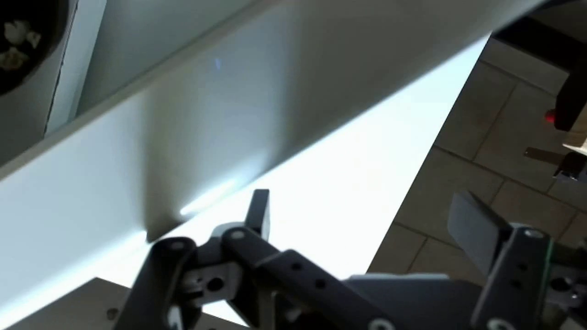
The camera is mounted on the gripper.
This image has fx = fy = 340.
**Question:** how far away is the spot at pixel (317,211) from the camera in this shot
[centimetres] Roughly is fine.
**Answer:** 43 centimetres

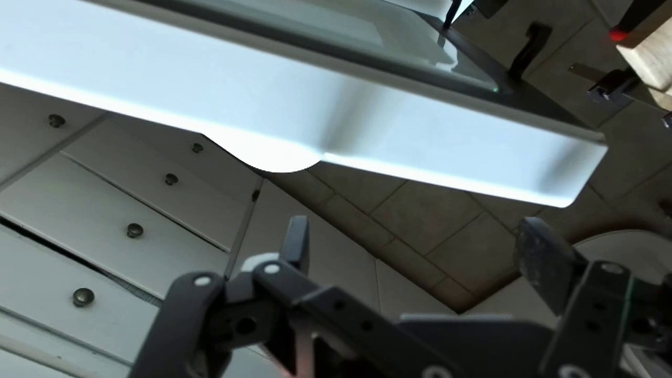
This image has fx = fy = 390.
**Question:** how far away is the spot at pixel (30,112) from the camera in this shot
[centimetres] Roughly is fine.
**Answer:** 74 centimetres

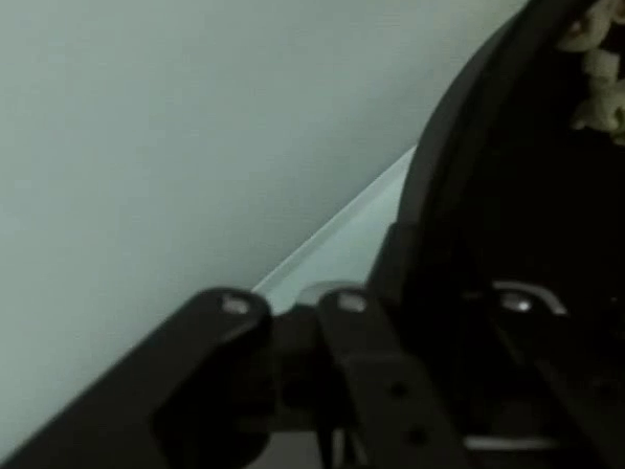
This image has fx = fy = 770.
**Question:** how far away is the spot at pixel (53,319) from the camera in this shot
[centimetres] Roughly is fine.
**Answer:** 22 centimetres

